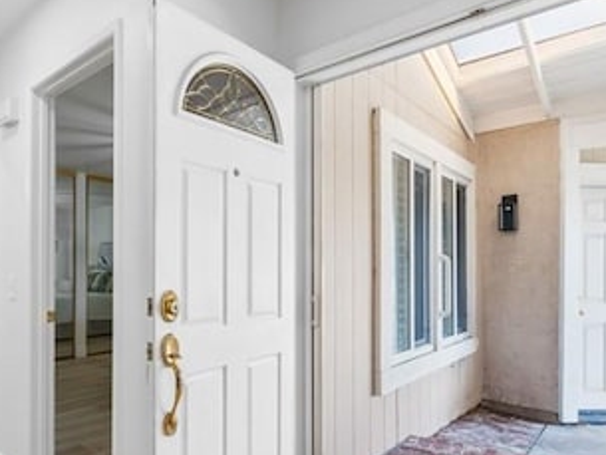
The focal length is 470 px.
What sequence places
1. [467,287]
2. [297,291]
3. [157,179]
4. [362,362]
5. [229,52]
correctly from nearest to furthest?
[157,179] → [229,52] → [297,291] → [362,362] → [467,287]

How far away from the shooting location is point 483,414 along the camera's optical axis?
169 inches

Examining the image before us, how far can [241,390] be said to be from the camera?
70.7 inches

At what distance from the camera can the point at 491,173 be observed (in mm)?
4729

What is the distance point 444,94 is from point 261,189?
2713mm

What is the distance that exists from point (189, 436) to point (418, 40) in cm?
172

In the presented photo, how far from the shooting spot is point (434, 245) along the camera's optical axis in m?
3.84

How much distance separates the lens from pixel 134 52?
1717 mm

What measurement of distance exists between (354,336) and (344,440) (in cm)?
60

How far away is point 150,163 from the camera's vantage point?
62.2 inches

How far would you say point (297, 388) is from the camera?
2203mm

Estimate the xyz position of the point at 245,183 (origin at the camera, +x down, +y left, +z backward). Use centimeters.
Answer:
(-17, 25, -190)

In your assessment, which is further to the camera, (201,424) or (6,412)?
(6,412)

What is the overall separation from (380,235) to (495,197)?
82.9 inches

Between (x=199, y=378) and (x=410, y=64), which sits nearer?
(x=199, y=378)

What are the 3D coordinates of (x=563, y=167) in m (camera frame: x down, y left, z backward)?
(-0.46, -2.12, -4.35)

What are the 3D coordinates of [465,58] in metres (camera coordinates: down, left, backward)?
(-1.40, -1.33, -4.39)

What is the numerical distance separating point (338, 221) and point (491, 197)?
2460 mm

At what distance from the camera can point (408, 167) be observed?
141 inches

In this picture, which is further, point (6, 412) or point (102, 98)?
point (102, 98)

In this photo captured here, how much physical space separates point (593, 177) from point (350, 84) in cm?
268

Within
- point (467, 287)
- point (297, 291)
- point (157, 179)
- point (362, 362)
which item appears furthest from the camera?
point (467, 287)

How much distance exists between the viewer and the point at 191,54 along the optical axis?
1693 millimetres
